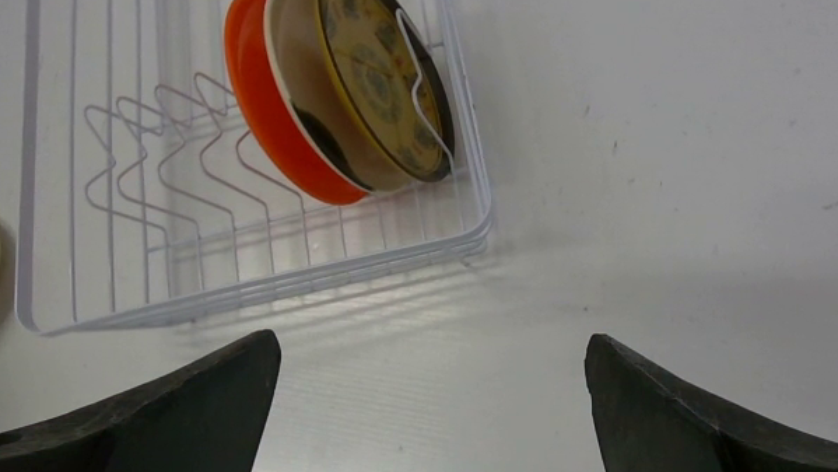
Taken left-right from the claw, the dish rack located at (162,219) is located 24.1 centimetres to the left.
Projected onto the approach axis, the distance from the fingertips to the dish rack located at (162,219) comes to 25.4 centimetres.
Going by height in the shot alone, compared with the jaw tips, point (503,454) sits lower.
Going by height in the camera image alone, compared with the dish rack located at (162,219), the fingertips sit lower.
